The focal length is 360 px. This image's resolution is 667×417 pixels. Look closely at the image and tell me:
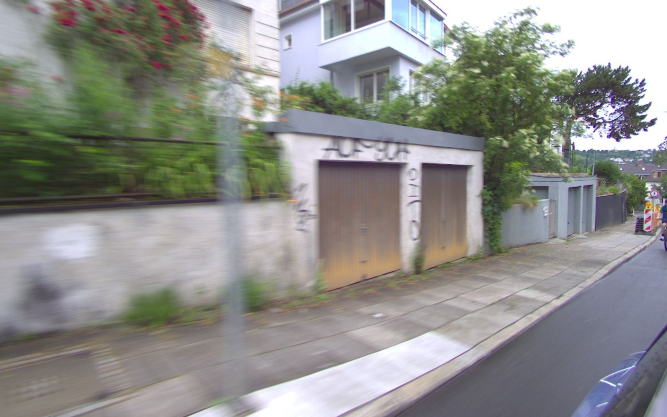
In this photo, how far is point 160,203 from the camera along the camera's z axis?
3786 mm

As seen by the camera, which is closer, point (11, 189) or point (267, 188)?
point (11, 189)

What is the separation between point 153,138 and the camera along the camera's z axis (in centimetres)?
383

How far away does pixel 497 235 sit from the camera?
9.47 metres

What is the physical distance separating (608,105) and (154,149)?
139 feet

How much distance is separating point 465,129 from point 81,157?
850 centimetres

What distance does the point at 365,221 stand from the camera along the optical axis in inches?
243

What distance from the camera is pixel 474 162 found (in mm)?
8615

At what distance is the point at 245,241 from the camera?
4446 millimetres

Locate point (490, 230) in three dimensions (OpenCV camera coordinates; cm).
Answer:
(404, 53, 932)

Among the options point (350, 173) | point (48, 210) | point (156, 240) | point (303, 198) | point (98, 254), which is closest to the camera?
point (48, 210)

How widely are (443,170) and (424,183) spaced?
32.5 inches

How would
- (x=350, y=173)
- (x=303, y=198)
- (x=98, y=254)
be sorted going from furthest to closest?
1. (x=350, y=173)
2. (x=303, y=198)
3. (x=98, y=254)

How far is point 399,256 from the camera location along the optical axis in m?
6.90

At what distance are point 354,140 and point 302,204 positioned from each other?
145 cm

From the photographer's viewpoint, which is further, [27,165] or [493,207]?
[493,207]

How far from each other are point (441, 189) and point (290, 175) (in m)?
4.14

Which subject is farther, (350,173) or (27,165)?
(350,173)

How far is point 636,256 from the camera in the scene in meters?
10.5

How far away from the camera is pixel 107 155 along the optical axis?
352 cm

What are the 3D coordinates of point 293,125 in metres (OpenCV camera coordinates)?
(-0.54, -1.08, 4.80)

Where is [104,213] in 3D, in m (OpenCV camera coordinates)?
(-2.22, 0.05, 3.41)

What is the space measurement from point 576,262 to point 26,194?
10235mm
